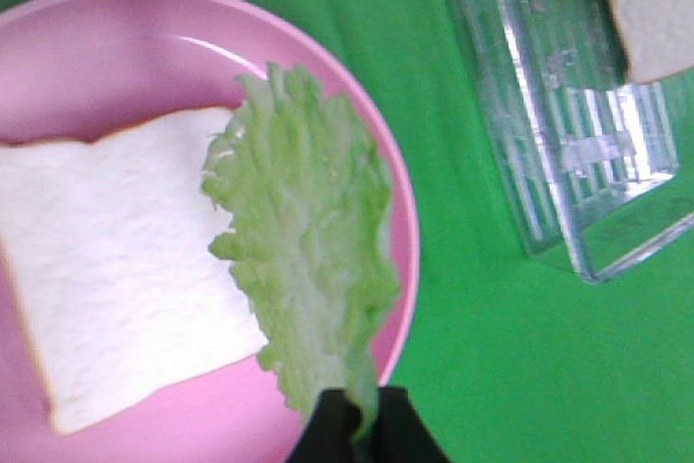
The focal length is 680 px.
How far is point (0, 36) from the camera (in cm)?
22.6
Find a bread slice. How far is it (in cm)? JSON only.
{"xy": [114, 268], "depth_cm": 24.6}
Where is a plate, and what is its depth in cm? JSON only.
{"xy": [59, 41], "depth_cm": 24.5}
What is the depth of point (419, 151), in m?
0.330
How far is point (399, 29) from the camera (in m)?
0.317
